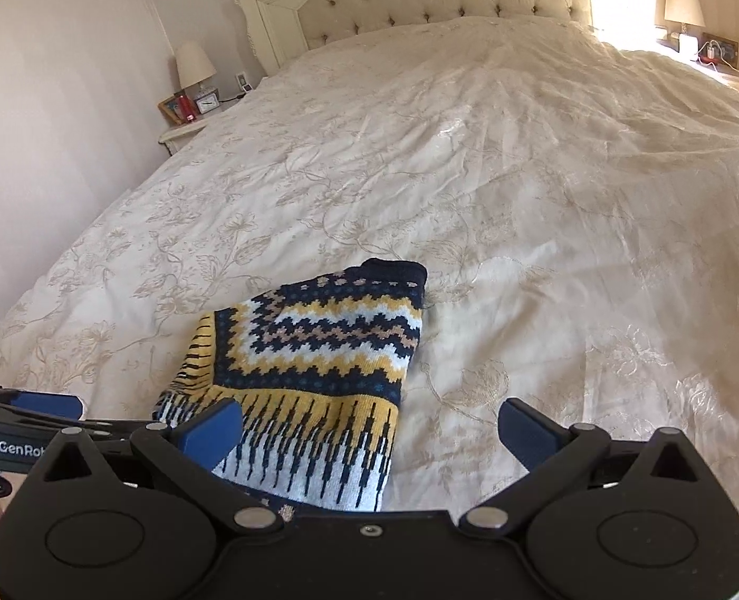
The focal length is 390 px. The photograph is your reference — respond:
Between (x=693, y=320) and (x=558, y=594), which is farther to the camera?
(x=693, y=320)

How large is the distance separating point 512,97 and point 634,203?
1.678 feet

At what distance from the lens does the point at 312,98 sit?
105.5 cm

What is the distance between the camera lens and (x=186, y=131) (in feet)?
5.38

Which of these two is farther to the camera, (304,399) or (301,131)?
(301,131)

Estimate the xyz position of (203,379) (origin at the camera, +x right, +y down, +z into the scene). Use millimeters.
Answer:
(-149, 71, 327)

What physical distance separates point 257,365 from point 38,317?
0.55 meters

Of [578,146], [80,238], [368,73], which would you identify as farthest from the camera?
[368,73]

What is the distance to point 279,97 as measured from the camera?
114.5cm

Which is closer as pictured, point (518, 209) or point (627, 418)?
point (627, 418)

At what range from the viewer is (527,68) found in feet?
2.99

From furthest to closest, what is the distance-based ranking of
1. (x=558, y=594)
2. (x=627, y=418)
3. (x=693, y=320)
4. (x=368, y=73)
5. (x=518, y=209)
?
1. (x=368, y=73)
2. (x=518, y=209)
3. (x=693, y=320)
4. (x=627, y=418)
5. (x=558, y=594)

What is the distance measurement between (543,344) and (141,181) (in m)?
1.95

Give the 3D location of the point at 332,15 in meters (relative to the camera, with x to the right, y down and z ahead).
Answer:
(-0.168, -1.282, 1.429)

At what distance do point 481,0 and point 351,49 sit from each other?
0.62m

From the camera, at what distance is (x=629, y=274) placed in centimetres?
32.5

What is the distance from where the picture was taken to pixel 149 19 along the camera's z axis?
4.845 feet

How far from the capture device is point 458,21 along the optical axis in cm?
119.5

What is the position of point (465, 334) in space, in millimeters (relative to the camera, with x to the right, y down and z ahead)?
(83, 29, 333)

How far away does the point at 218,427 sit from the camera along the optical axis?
0.11 metres

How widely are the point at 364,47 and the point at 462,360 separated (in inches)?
54.40

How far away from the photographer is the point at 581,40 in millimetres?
1005

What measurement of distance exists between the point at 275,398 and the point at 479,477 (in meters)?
0.16
